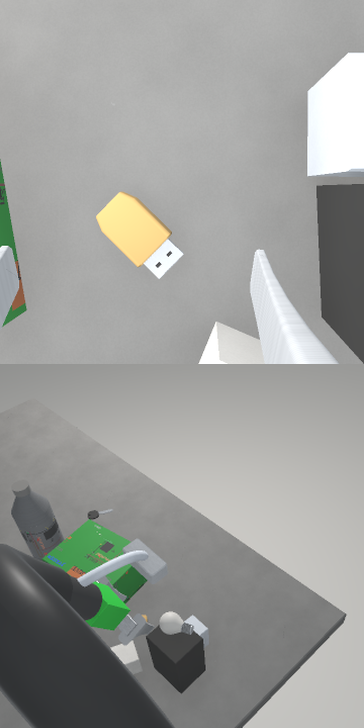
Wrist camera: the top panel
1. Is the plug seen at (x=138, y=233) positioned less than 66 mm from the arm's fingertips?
yes
